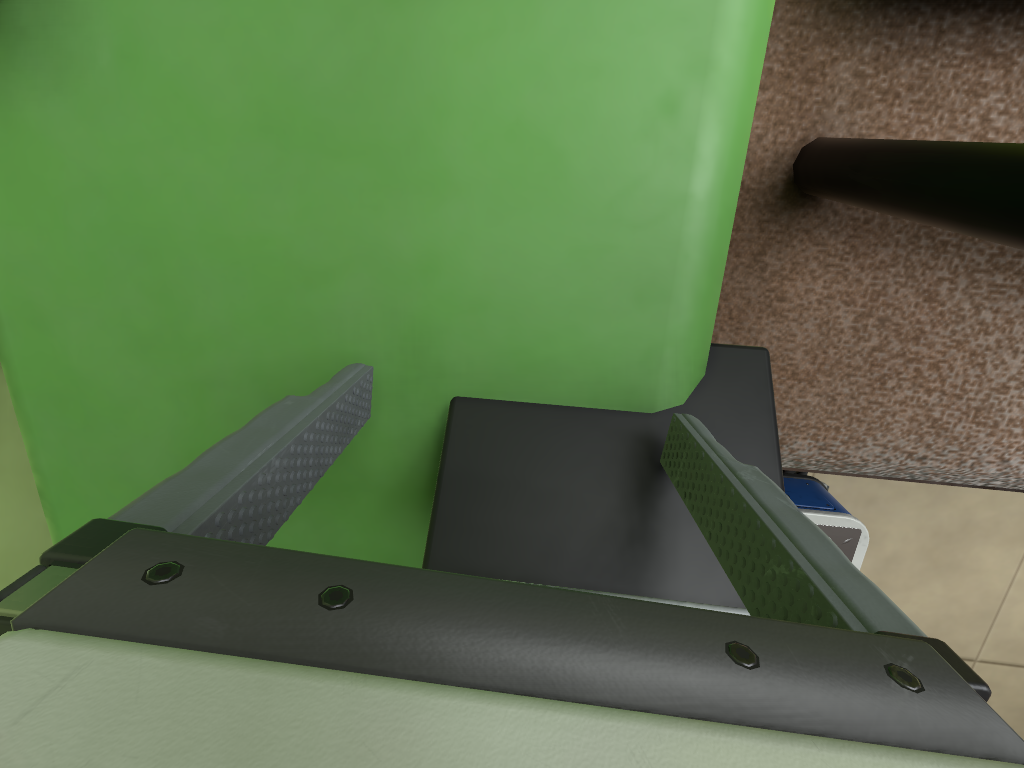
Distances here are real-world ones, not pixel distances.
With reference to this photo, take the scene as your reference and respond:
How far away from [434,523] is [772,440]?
0.530 ft

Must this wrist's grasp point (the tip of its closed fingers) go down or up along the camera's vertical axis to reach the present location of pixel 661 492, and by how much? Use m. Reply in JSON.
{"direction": "down", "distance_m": 0.036}

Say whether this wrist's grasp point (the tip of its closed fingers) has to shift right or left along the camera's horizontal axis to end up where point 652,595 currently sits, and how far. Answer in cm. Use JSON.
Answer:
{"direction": "right", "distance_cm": 5.5}

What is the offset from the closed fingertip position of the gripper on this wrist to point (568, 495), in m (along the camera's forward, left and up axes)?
(0.010, -0.022, -0.037)

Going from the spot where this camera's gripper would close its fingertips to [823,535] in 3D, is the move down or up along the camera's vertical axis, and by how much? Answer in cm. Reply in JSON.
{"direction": "down", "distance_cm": 2.6}

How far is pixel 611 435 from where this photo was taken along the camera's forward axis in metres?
0.23

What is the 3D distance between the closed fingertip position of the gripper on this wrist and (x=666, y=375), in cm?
7.4

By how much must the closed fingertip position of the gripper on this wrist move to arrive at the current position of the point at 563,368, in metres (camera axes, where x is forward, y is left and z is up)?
(0.022, -0.021, 0.021)

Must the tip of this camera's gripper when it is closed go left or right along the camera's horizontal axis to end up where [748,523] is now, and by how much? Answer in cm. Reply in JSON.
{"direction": "right", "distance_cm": 6.3}

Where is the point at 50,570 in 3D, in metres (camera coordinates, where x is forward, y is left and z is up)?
(0.076, 0.074, -0.030)

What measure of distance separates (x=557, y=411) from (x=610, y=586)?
81mm

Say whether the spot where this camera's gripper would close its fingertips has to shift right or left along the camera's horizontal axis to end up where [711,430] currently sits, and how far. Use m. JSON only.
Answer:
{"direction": "right", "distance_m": 0.091}

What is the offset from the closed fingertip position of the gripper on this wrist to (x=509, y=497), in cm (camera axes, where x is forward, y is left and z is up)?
(1.1, 0.5, -3.9)

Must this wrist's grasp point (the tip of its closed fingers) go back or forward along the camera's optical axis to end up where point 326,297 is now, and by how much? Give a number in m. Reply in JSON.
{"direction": "forward", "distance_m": 0.023}

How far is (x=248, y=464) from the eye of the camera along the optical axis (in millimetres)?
115

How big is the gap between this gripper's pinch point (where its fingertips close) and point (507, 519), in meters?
0.05

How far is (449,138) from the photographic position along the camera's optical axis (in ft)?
0.67

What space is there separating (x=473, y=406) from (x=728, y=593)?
13.9cm

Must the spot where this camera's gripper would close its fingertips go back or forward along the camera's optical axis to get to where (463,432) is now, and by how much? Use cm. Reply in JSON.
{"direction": "forward", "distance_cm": 2.4}

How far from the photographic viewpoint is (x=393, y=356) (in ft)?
0.78
